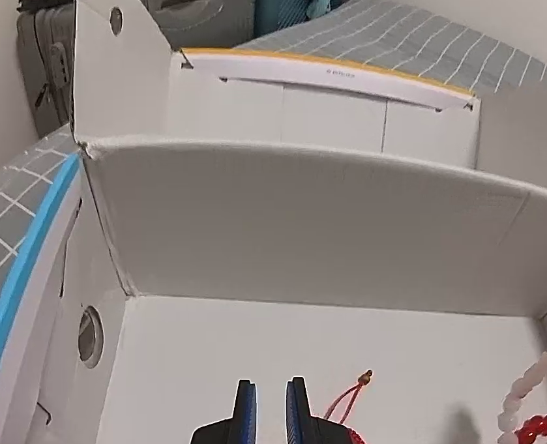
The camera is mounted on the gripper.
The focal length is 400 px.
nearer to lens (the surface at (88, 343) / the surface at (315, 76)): the surface at (88, 343)
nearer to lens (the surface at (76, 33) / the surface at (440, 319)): the surface at (76, 33)
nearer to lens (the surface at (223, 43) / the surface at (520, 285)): the surface at (520, 285)
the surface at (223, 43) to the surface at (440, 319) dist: 71.2cm
